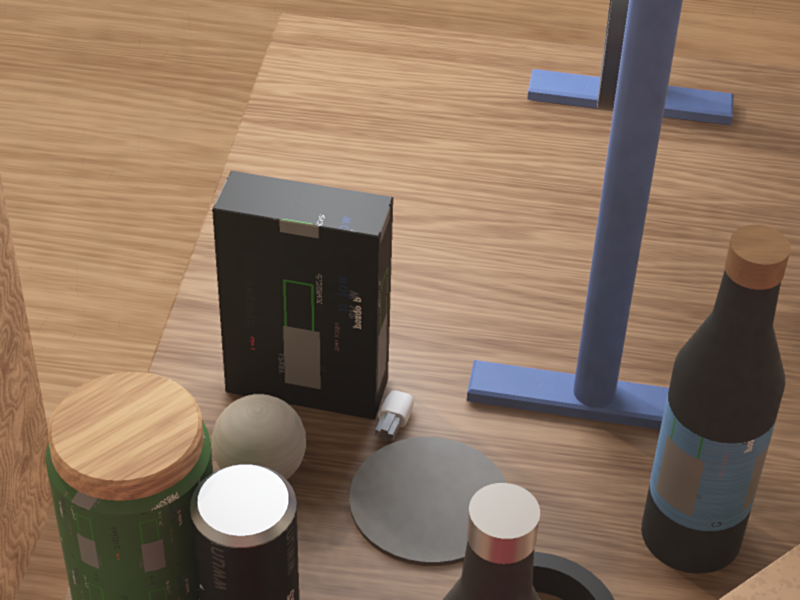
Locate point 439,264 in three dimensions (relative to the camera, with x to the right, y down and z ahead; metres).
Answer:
(0.028, -0.025, 1.133)

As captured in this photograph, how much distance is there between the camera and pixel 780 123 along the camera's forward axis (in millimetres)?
1262

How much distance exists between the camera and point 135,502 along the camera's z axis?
80.3cm

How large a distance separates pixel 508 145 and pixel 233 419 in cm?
38.5

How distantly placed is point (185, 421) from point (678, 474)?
27.7 cm

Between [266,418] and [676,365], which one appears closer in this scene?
[676,365]

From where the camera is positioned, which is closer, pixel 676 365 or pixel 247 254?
pixel 676 365

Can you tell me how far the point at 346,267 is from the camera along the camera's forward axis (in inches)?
36.97

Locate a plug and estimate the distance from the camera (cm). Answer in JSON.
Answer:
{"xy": [394, 414], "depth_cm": 101.2}

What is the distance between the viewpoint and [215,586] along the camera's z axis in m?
0.816

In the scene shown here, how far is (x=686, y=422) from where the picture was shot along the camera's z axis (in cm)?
86.9

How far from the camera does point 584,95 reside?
4.144ft

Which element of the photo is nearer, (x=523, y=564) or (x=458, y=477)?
(x=523, y=564)

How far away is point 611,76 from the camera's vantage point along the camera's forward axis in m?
0.983

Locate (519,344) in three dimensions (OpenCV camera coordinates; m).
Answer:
(0.080, 0.030, 1.077)

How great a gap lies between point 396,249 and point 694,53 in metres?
1.515

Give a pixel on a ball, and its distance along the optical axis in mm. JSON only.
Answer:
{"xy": [259, 435], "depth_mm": 944}

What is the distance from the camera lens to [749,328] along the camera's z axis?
0.825 meters

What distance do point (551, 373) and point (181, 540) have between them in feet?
1.006
